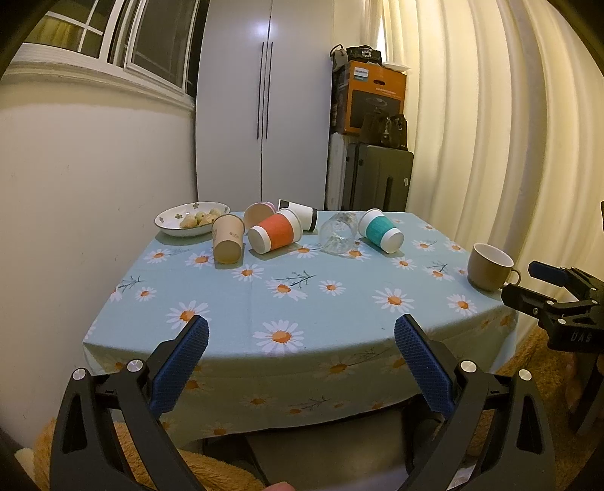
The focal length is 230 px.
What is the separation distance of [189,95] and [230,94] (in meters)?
0.30

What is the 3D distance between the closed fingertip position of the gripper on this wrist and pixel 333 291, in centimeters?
23.2

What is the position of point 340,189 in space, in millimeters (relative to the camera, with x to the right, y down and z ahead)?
(268, -461, 1632)

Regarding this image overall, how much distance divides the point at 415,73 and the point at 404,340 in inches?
67.47

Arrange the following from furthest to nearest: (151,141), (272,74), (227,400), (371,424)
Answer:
(272,74)
(151,141)
(371,424)
(227,400)

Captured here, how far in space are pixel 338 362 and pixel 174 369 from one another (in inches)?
9.24

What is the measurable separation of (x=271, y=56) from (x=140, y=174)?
1262 mm

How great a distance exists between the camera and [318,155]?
5.492ft

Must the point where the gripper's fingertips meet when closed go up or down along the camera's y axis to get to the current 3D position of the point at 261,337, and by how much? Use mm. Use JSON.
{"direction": "down", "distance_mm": 68}

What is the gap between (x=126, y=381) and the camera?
5.2 cm

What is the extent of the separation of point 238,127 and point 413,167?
1.24 meters

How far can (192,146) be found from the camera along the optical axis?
4.860ft

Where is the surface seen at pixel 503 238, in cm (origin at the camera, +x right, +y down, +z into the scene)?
(84.0, -5.8, 70.7)

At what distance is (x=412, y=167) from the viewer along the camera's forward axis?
1295 millimetres

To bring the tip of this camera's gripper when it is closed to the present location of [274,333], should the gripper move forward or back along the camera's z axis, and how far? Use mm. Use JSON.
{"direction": "forward", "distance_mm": 143}

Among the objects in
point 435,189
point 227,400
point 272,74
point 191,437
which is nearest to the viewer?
point 227,400

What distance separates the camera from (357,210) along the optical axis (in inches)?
56.41

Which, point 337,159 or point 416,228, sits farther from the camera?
point 337,159

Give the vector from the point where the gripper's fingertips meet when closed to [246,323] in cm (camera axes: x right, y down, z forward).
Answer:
(-7.3, 5.6, 15.3)

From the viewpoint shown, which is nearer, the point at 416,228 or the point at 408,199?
the point at 416,228

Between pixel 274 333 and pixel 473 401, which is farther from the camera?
pixel 274 333

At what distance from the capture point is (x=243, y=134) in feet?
4.92

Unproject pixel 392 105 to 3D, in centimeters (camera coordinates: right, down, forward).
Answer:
(61.0, -100.8, 128.7)

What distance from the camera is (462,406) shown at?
4.5 centimetres

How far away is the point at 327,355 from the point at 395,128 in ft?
4.58

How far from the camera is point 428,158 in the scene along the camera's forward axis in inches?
46.59

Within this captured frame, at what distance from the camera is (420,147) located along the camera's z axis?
47.54 inches
